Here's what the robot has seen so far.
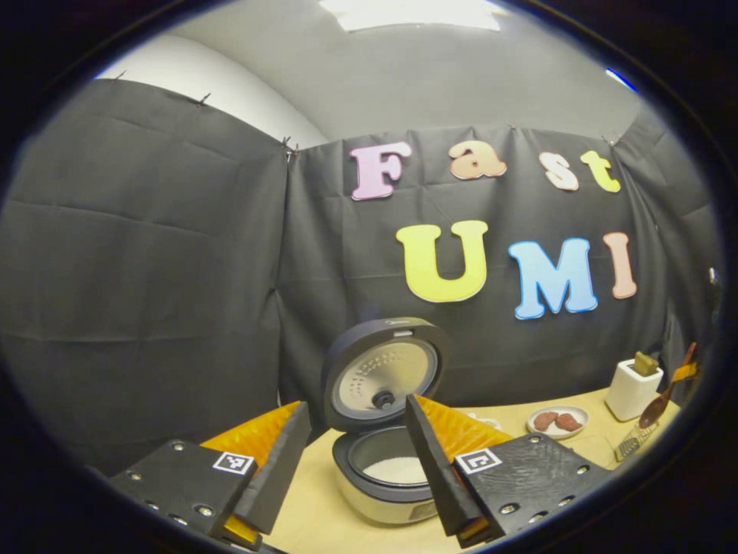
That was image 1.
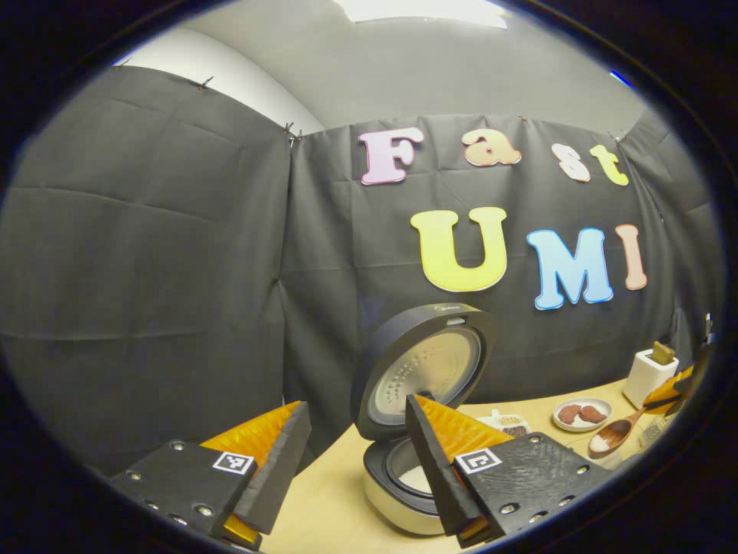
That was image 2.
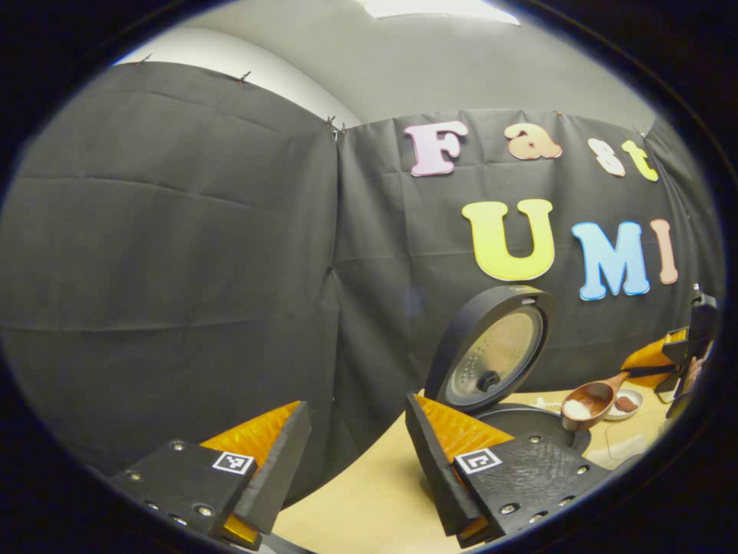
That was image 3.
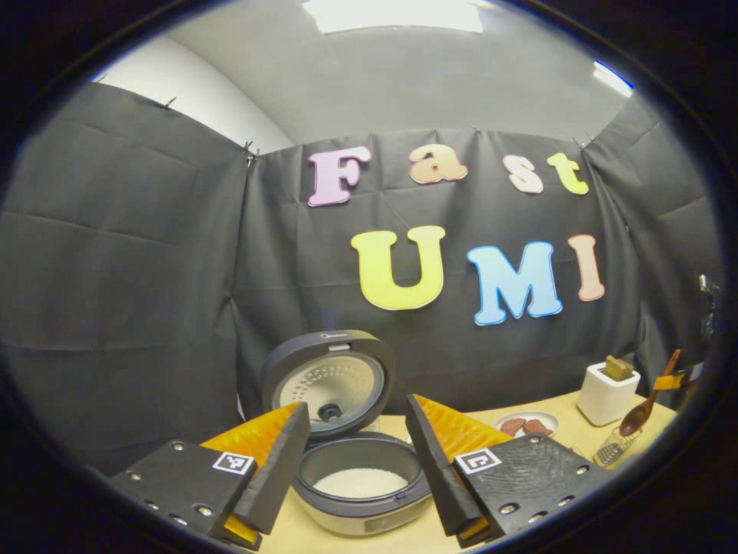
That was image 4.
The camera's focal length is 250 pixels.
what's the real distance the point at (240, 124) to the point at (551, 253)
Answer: 315.2cm
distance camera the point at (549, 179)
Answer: 86.8cm
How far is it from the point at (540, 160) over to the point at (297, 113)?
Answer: 313.3cm
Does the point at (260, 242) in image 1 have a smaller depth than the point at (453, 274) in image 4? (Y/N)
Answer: N
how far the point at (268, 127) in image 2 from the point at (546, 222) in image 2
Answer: 143.9cm
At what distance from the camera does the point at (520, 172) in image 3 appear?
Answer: 77.8cm
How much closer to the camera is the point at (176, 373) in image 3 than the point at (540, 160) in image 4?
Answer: 43.0cm
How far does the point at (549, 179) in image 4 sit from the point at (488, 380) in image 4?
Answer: 106.6cm
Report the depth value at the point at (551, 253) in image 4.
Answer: 79.7cm
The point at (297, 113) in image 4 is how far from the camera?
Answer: 258.7cm
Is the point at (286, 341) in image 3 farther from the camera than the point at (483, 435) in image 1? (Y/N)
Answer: Y
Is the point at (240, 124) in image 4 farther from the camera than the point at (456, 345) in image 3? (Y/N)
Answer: Y
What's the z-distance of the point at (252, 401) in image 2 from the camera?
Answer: 71.4cm
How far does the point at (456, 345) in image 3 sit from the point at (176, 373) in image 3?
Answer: 69.2cm
